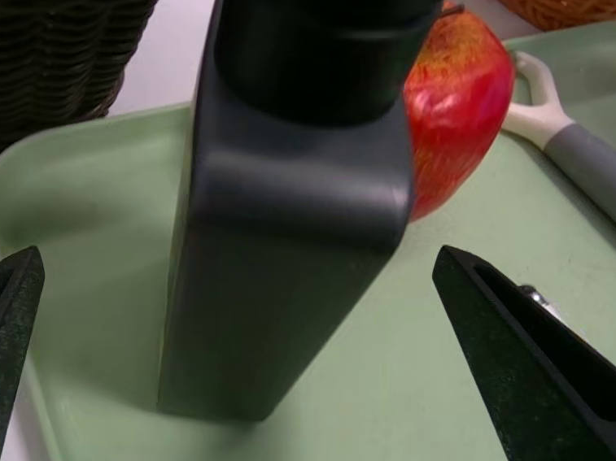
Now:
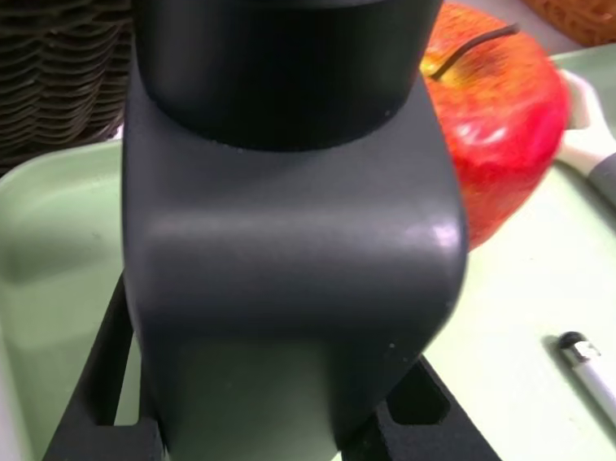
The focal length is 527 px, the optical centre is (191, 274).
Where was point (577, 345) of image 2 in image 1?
[532, 295]
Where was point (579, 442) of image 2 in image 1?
hidden
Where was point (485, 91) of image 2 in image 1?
[436, 63]
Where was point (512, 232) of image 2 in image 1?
[473, 199]
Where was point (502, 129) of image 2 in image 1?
[451, 96]
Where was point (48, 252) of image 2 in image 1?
[47, 220]
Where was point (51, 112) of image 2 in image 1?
[48, 90]
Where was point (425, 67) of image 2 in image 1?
hidden
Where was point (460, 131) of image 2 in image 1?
[414, 98]
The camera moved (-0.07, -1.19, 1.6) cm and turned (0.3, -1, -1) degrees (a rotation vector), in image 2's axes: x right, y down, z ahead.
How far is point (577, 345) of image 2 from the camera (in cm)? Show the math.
Match in image 1: (532, 295)
Lens distortion: small
Without the rotation = (532, 295) rotated by (-0.3, 1, 1) degrees = (545, 304)
Shift in y = 304 - 345 = -41 px
Pixels from centre = 304 - 274 = 30 px
Depth = (focal length × move down - pixels from centre × move ahead) / shift = (527 × (-1.19) - 30 × 1.6) / (-41) = (-627.13 - 48) / (-41) = -675.13 / (-41) = 16.5 cm
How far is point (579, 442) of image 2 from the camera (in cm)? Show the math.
Match in image 1: hidden, so can't triangulate
Depth ≈ 15.9 cm
